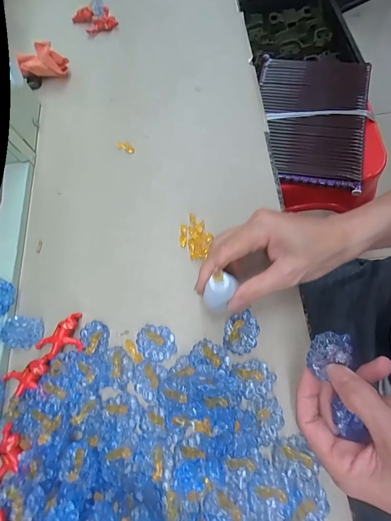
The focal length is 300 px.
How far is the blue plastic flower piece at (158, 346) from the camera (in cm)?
27.3
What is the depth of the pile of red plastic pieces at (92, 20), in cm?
44.1
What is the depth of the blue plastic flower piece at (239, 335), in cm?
27.1
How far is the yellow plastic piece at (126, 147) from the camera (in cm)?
35.9
